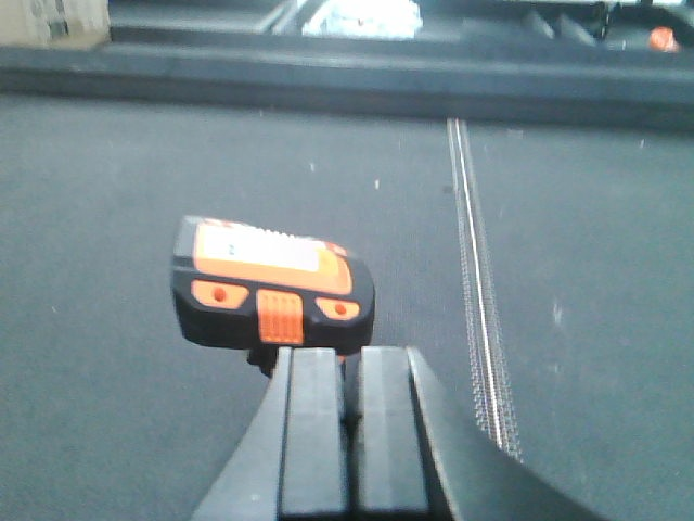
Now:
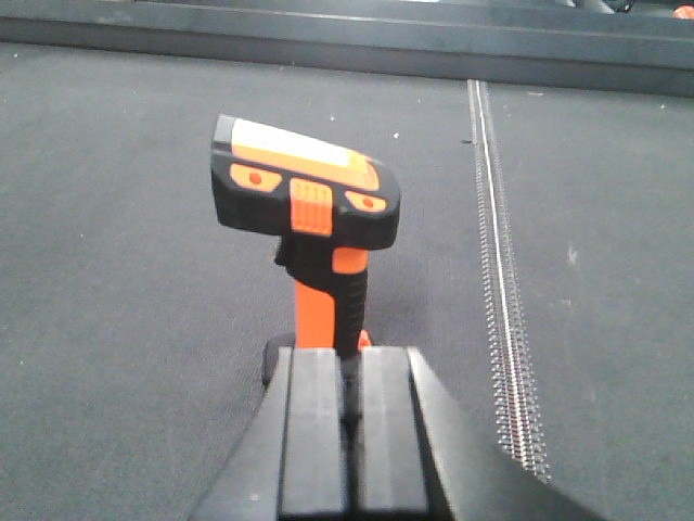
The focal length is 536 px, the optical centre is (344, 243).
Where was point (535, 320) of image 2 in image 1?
[521, 390]
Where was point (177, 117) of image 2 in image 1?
[154, 171]
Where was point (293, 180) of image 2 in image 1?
[260, 292]
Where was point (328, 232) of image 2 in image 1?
[299, 341]
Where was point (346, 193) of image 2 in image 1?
[317, 301]
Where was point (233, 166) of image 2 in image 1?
[196, 283]
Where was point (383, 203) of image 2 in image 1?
[356, 308]
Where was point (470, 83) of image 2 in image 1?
[449, 122]
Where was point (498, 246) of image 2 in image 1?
[482, 306]
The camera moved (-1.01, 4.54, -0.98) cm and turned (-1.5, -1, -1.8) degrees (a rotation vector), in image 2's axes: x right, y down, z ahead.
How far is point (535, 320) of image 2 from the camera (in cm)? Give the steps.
In image 1: (521, 390)
Lens distortion: small
Corrected for the turn = (521, 390) rotated by (1.5, 1, 1.8) degrees = (526, 381)
Parallax in y = 381 - 320 = 61 px
Pixels from centre = 381 - 243 = 138 px
Depth = (focal length * move down - pixels from centre * move ahead) / parallax = (536 * 4.54 - 138 * (-0.98)) / 61 = (2433.44 - (-135.24)) / 61 = 2568.68 / 61 = 42.1 cm
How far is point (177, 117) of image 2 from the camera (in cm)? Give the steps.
In image 1: (154, 171)
Lens distortion: small
Corrected for the turn = (154, 171) rotated by (1.5, 1, 1.8) degrees = (166, 151)
Parallax in y = 151 - 117 = 34 px
Pixels from centre = 151 - 243 = -92 px
Depth = (focal length * move down - pixels from centre * move ahead) / parallax = (536 * 4.54 - (-92) * (-0.98)) / 34 = (2433.44 - 90.16) / 34 = 2343.28 / 34 = 68.9 cm
